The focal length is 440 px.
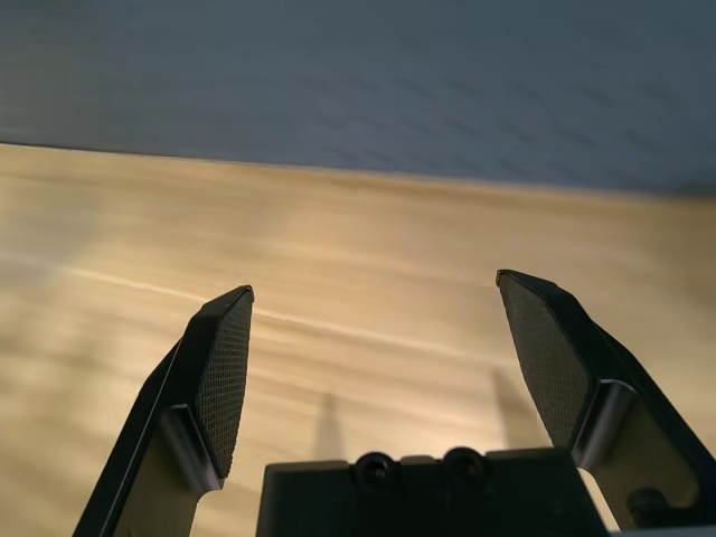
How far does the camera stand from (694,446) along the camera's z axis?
0.216ft

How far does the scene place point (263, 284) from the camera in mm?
288

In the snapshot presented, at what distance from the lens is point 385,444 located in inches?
9.05

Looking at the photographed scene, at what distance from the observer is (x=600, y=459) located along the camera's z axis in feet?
0.282
